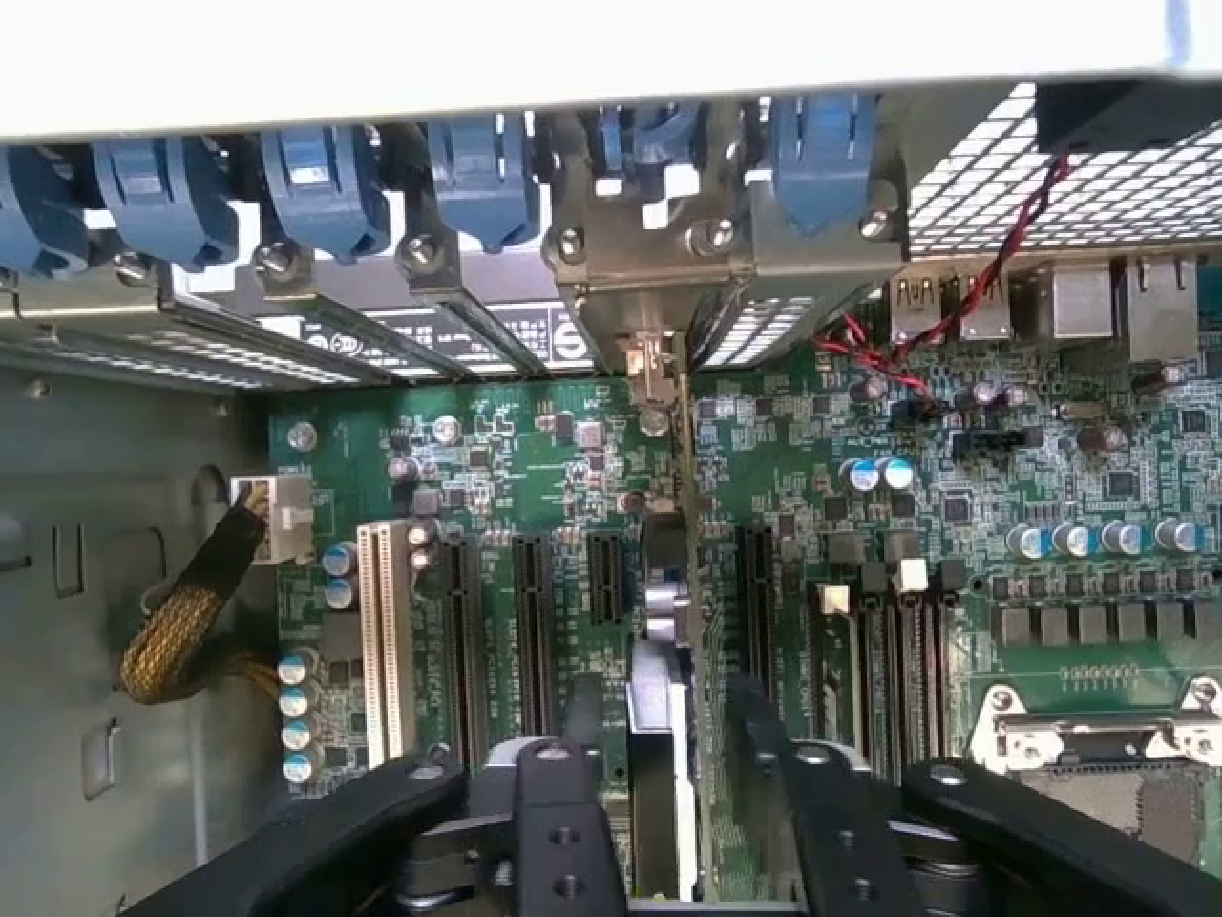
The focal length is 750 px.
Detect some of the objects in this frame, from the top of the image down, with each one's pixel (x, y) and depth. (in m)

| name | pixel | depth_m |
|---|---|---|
| blue plastic latch | [663, 136] | 0.092 |
| blue plastic latch | [821, 146] | 0.085 |
| blue plastic latch | [323, 184] | 0.089 |
| blue plastic latch | [485, 190] | 0.090 |
| blue plastic latch | [167, 197] | 0.089 |
| green computer motherboard | [1049, 535] | 0.205 |

